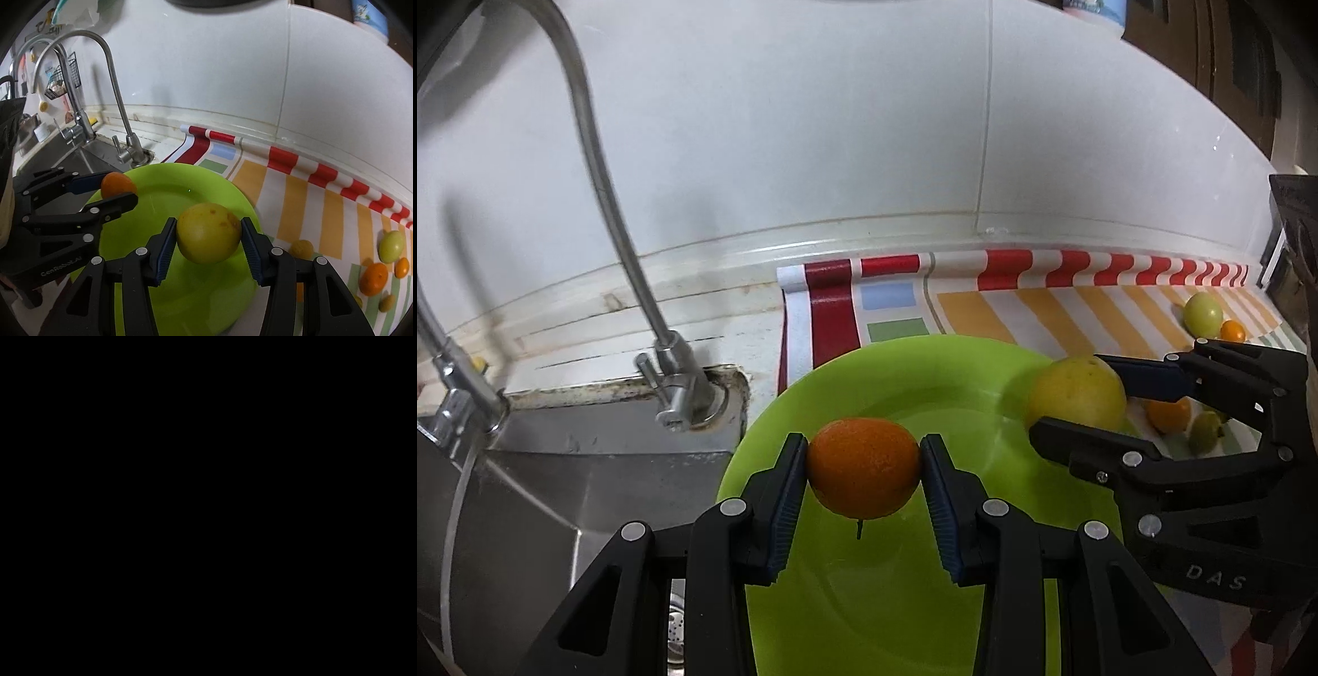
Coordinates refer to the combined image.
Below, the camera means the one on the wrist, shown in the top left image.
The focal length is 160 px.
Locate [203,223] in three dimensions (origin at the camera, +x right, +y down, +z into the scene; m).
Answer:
(-0.003, 0.027, 0.094)

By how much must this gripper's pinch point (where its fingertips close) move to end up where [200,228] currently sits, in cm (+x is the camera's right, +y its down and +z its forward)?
(-0.6, -0.6, -3.6)

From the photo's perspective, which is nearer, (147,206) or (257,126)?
(147,206)

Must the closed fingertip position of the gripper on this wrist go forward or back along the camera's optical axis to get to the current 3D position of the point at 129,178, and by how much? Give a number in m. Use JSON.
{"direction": "forward", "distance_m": 0.021}

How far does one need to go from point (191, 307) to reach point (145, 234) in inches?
3.69

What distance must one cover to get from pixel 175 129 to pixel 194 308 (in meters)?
0.29

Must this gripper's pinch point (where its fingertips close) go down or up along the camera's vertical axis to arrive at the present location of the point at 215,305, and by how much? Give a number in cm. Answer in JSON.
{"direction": "down", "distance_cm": 6.9}

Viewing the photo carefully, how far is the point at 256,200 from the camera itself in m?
0.19

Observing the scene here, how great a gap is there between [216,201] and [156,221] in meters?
0.07

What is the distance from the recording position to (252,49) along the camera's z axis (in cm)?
14.9

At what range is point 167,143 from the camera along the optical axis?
299 mm

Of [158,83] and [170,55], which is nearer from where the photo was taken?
[170,55]

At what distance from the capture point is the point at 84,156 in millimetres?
331

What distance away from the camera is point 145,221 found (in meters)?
0.17

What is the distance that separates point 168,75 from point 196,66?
61mm

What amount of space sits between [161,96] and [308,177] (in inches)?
11.82

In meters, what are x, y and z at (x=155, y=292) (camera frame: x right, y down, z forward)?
(-0.050, 0.106, 0.114)

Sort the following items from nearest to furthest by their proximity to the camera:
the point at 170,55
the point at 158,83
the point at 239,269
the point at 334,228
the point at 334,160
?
the point at 239,269
the point at 334,228
the point at 334,160
the point at 170,55
the point at 158,83

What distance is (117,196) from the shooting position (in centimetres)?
12.3

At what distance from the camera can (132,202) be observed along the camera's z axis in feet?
0.45

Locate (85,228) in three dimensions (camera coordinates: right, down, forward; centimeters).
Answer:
(-8.6, 3.5, 8.2)

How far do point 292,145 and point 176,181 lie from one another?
6.71 inches

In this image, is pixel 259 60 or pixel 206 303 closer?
pixel 206 303

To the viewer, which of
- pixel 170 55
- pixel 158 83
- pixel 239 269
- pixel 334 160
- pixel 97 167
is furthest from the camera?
pixel 97 167

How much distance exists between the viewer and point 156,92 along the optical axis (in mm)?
273

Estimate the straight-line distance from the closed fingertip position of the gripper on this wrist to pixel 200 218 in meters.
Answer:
0.04

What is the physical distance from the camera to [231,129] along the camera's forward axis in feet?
0.79
